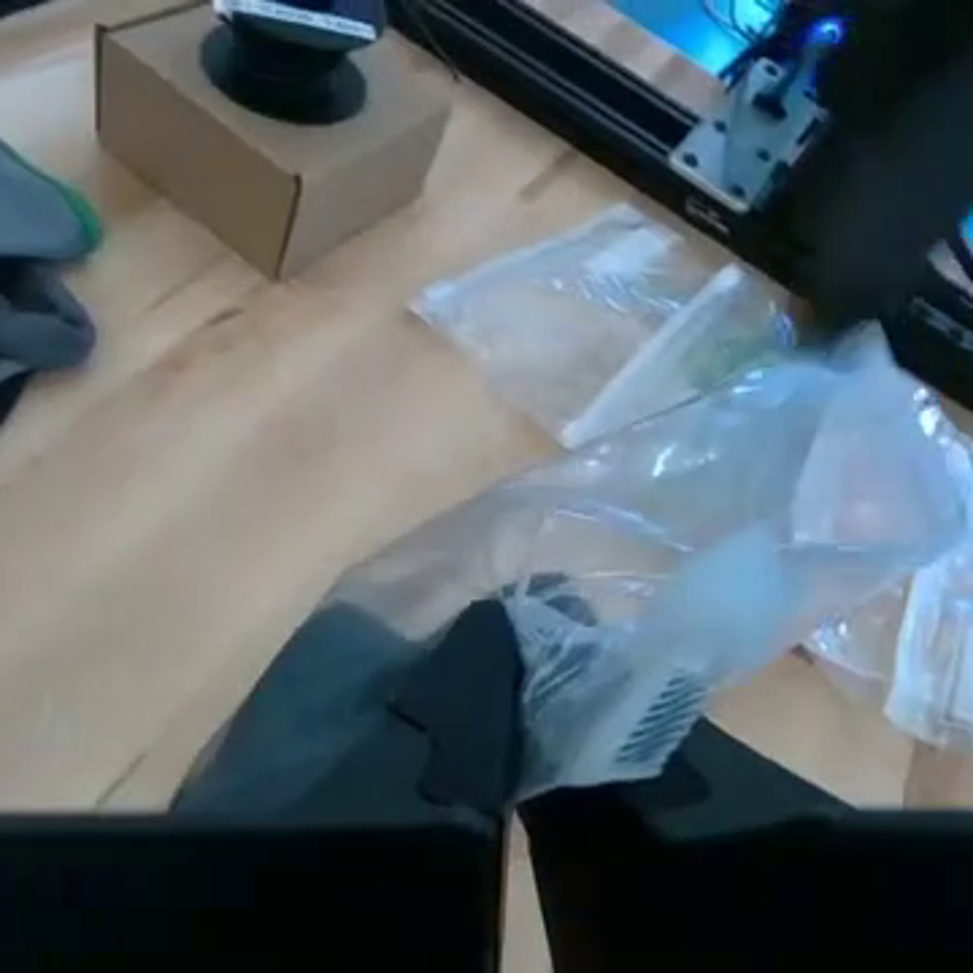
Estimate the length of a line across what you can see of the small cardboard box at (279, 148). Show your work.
Physical size ≈ 14.1 cm
Edge pixels: (97, 116), (424, 174)
Size in the image = √((424 − 97)² + (174 − 116)²) = 332 px
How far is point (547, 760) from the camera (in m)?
0.077
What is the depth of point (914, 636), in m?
0.325
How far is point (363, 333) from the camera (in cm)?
35.7
